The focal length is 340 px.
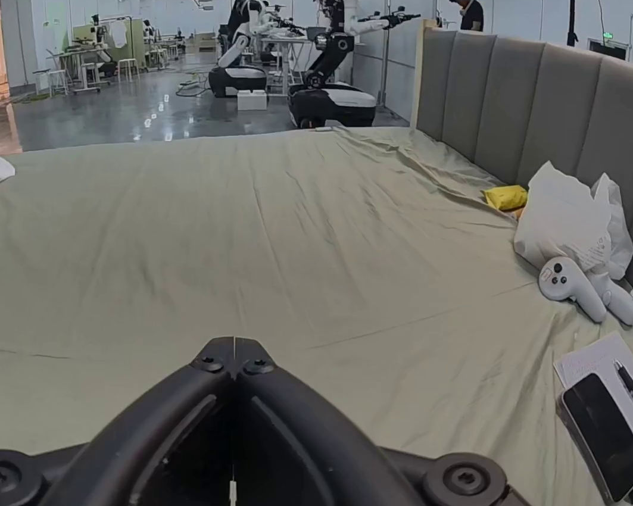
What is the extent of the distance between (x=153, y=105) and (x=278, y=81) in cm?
158.3

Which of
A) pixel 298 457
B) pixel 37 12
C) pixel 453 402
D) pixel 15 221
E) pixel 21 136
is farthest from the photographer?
pixel 37 12

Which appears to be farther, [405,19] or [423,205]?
[405,19]

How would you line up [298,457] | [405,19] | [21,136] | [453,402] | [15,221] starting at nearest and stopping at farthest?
1. [298,457]
2. [453,402]
3. [15,221]
4. [405,19]
5. [21,136]

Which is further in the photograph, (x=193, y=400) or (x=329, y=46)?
(x=329, y=46)

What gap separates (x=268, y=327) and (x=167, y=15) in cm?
681.9

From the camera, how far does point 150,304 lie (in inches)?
14.74

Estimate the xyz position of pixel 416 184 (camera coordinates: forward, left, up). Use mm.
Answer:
(723, -224, 143)

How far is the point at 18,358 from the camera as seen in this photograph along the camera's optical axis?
0.862 ft

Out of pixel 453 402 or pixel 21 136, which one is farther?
pixel 21 136

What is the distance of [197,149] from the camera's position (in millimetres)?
813

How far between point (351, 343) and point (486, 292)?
0.222 meters

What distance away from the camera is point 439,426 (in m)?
0.294

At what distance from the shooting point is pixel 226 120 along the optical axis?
2.860 metres

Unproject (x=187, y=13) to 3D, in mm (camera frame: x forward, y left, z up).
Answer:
(4889, 2245, 4477)

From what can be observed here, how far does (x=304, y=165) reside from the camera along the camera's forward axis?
0.772 m

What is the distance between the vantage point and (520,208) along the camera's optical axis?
25.56 inches

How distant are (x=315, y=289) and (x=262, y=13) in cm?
393.9

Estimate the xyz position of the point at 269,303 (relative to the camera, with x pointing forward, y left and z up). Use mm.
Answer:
(409, 56, -62)

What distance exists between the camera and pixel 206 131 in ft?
8.609

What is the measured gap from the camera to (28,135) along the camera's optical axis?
2.499 meters

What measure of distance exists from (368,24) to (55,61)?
19.744ft

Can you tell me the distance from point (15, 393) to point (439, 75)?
1.170m
